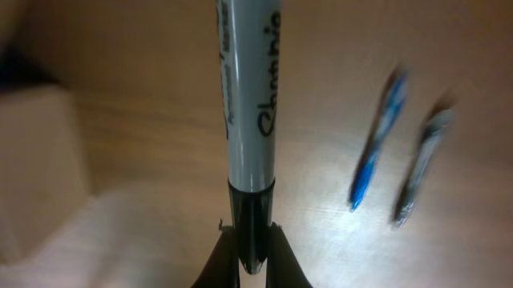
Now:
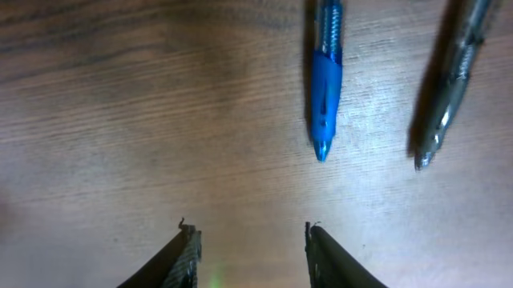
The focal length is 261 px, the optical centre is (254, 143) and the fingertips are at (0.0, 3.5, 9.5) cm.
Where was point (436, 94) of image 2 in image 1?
[405, 193]
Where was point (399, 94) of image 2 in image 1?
[388, 191]
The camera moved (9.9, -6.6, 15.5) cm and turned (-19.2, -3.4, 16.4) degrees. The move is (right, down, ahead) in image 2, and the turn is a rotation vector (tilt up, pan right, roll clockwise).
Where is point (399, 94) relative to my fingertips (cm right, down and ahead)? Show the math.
Same point in image 1: (388, 191)
Lens distortion: small, but there's too little parallax to triangulate reliably
Estimated depth ≈ 11.6 cm
Right of the camera = (x − centre x) × depth / focal length = (399 − 254) × 11.6 / 261 = 6.4 cm
Down from the camera = (y − centre y) × depth / focal length = (94 − 143) × 11.6 / 261 = -2.2 cm
Offset = (right, down, depth) − fingertips = (6.4, -2.2, 11.6) − (0.0, 3.5, 9.5) = (6.4, -5.7, 2.1) cm
Between the fingers? no
